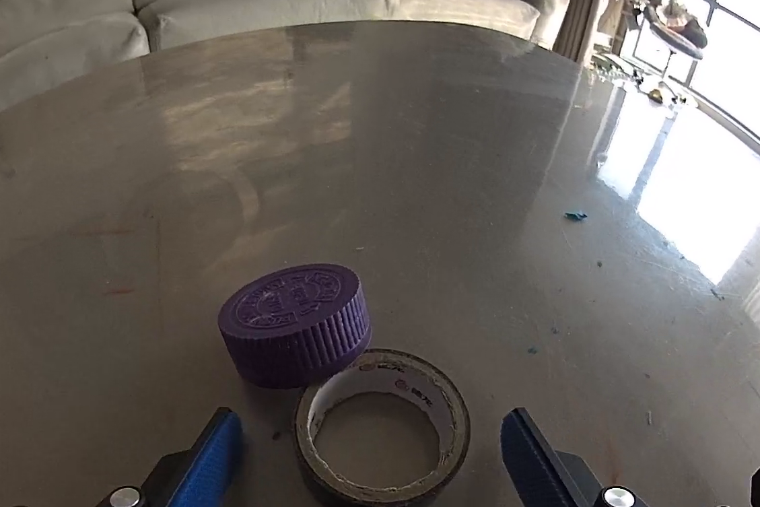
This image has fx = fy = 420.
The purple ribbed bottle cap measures 0.042 m across.
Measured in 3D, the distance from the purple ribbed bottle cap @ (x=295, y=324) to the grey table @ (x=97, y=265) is 0.121 m.
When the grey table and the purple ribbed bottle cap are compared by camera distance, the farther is the grey table.
